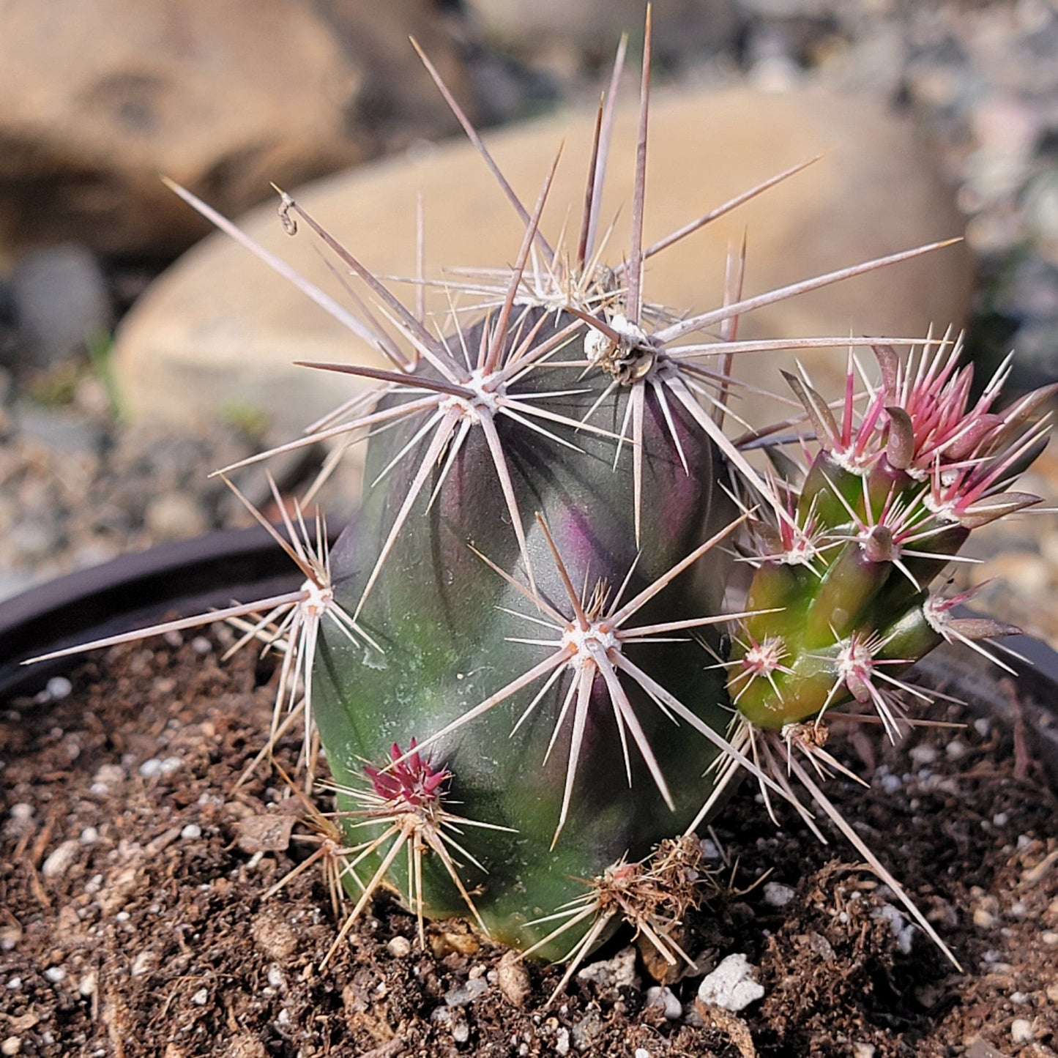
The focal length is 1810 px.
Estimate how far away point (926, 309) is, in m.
0.36
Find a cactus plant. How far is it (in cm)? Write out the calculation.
Position in the image: (608, 577)
Edges: (334, 843), (941, 244)
Size in the image = sqrt((941 - 334)**2 + (843 - 244)**2) = 853 px
Actual size ~ 7.3 cm
Distance = focal length * actual size / size in the image = 1810 * 7.3 / 853 = 15.5 cm
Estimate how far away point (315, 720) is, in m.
0.17
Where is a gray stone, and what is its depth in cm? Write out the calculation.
Position in the image: (59, 302)
Edges: (50, 366), (68, 242)
Size in the image = sqrt((68 - 50)**2 + (366 - 242)**2) = 125 px
Actual size ~ 2.9 cm
Distance = focal length * actual size / size in the image = 1810 * 2.9 / 125 = 42.0 cm
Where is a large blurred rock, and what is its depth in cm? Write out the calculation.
Position in the image: (472, 222)
Edges: (123, 330), (936, 184)
Size in the image = sqrt((936 - 123)**2 + (330 - 184)**2) = 826 px
Actual size ~ 16.8 cm
Distance = focal length * actual size / size in the image = 1810 * 16.8 / 826 = 36.8 cm
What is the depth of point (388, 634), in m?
0.16
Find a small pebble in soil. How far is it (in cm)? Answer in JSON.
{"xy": [731, 984], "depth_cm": 16.6}
